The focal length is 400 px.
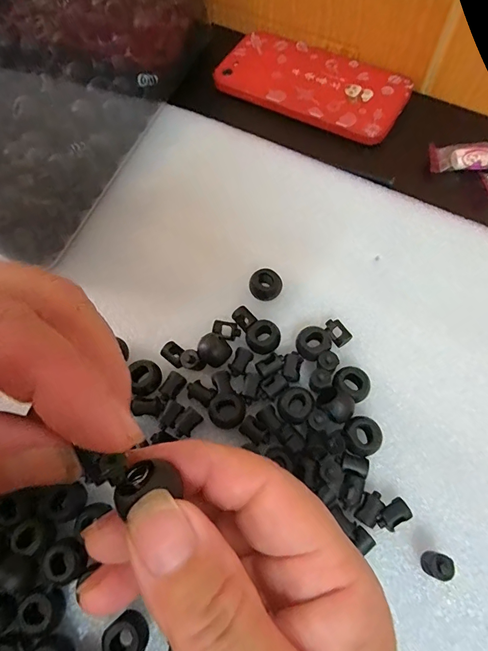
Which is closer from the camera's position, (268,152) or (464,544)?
(464,544)

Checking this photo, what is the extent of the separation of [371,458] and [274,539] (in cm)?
9.3

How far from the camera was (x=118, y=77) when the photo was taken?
0.871ft

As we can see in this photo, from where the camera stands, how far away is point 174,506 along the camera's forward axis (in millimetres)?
103

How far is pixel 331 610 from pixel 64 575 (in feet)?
0.40

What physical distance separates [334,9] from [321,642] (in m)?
0.37

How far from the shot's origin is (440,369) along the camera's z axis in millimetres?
207

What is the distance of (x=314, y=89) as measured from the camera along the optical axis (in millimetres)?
294

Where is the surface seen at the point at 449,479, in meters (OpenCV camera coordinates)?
(0.096, 0.072, 0.185)

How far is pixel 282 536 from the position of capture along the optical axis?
112mm

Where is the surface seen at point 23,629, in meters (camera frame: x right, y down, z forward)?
(-0.087, 0.121, 0.160)

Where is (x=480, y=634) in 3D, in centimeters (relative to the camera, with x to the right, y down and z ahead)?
(9.6, 12.6, 16.2)

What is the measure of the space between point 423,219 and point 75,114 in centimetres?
22.6

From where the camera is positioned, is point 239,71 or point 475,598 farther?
point 239,71

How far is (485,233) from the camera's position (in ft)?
0.77

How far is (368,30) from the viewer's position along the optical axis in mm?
288

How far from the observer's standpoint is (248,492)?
0.383 ft

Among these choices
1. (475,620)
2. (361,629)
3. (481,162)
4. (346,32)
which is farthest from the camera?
(346,32)

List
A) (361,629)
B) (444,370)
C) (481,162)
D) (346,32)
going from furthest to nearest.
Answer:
(346,32) > (481,162) > (444,370) > (361,629)

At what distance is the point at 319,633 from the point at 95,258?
217 millimetres

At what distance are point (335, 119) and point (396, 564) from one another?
27.3 cm

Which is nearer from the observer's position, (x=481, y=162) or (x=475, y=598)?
(x=475, y=598)

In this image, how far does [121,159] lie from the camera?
0.876 feet
